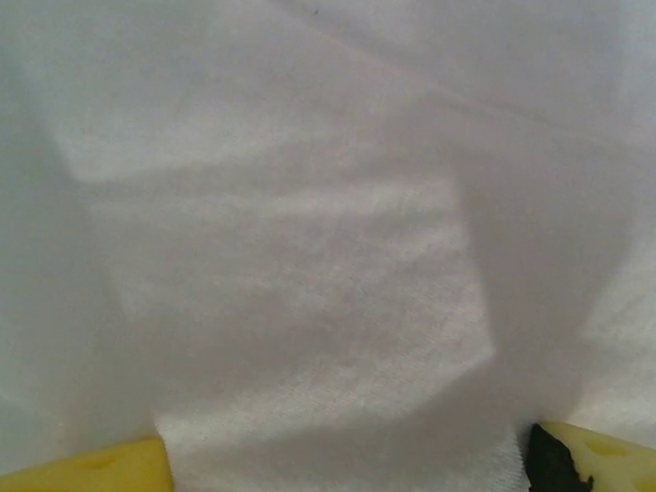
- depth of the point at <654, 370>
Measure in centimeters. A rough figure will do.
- Somewhere near 9 cm.
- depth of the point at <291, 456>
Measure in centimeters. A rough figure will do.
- Somewhere near 9 cm.
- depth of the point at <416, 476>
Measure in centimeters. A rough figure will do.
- Somewhere near 9 cm.
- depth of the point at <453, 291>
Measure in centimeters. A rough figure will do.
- Somewhere near 9 cm.
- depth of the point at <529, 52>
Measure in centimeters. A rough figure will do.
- Somewhere near 9 cm.
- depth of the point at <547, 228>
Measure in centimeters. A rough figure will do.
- Somewhere near 9 cm.
